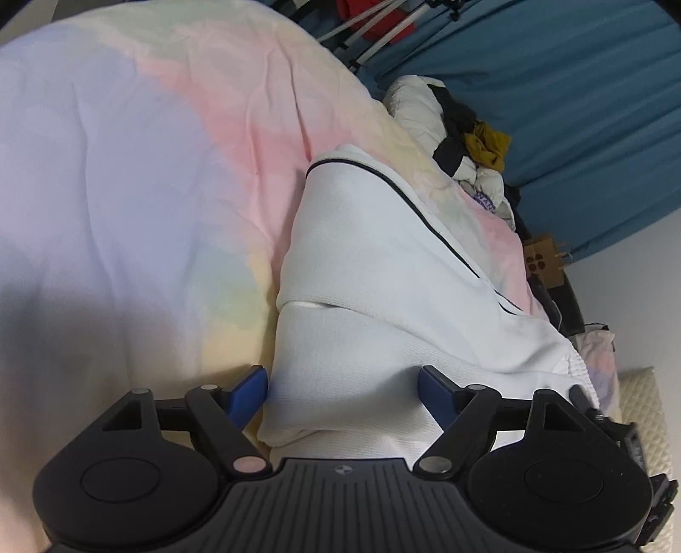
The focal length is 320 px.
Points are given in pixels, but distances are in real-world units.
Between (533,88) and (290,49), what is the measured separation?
147.6 cm

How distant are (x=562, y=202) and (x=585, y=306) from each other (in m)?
0.680

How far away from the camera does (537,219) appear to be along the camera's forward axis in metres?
1.701

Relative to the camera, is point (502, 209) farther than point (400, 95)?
Yes

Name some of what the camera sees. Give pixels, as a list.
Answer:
- bed (128, 170)

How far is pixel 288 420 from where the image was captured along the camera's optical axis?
136mm

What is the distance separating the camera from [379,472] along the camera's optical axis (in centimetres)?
6.0

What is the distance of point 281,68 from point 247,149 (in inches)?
6.92

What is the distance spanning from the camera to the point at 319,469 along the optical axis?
0.061 m

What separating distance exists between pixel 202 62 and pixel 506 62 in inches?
60.51

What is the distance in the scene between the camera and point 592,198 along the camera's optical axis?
1.473m

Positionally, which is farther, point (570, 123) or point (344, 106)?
point (570, 123)

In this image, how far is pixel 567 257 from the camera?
70.28 inches

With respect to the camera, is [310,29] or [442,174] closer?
[442,174]

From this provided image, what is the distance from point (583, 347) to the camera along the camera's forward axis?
112.8 cm

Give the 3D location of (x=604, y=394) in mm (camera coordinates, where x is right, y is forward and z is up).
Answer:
(1046, 926, -392)

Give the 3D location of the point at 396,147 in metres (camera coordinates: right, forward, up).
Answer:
(0.086, 0.505, 0.260)

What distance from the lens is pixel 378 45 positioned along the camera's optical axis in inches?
38.92
